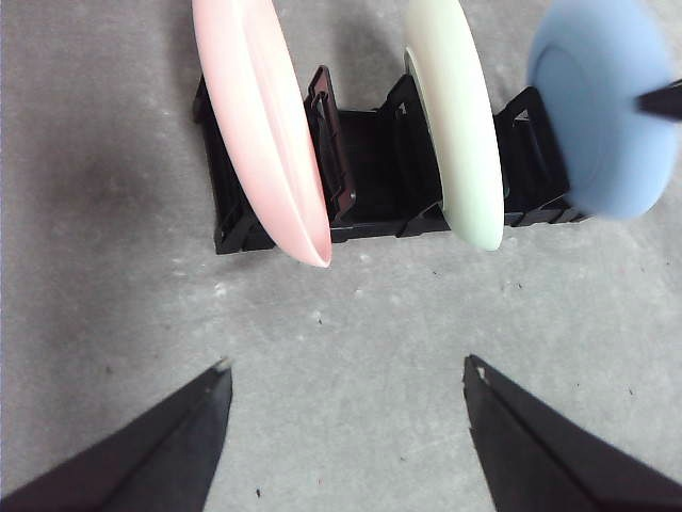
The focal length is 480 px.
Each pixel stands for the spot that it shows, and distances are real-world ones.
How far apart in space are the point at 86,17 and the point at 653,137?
0.424 m

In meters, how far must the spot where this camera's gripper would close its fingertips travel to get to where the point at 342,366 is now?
0.251

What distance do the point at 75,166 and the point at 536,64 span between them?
1.282 ft

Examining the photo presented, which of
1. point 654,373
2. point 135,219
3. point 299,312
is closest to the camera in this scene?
point 135,219

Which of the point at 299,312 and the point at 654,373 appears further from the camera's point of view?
the point at 654,373

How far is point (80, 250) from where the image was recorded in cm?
31.4

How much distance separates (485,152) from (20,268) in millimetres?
290

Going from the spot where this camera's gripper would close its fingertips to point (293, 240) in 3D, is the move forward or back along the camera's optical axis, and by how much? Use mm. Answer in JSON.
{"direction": "forward", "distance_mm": 122}

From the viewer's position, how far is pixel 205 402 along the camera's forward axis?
10.2 cm

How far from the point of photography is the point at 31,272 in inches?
11.76

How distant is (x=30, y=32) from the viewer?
341 mm

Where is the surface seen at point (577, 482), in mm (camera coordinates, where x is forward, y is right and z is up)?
(72, 34, -33)

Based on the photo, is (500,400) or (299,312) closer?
(500,400)

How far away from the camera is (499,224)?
320mm

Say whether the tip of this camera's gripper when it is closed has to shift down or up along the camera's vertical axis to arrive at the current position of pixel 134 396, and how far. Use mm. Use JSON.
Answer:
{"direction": "down", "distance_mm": 57}

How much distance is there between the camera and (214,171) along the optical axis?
1.191 feet

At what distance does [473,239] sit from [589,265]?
0.815 ft

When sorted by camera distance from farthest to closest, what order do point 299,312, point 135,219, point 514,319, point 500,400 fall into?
point 514,319 > point 299,312 > point 135,219 > point 500,400

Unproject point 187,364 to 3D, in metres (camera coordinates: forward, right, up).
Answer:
(0.322, -0.107, -0.071)

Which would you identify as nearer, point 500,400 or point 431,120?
point 500,400

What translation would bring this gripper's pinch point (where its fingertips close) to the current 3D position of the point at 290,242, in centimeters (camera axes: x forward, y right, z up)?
(12.4, -3.1, 3.7)

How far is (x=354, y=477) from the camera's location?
34.7cm

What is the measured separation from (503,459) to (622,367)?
0.476 metres

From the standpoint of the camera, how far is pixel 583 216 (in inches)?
20.29

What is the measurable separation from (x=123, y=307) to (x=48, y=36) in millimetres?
204

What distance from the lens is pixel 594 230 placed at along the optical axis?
0.543 meters

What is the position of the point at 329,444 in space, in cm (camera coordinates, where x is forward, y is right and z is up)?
(34.6, -1.4, -13.4)
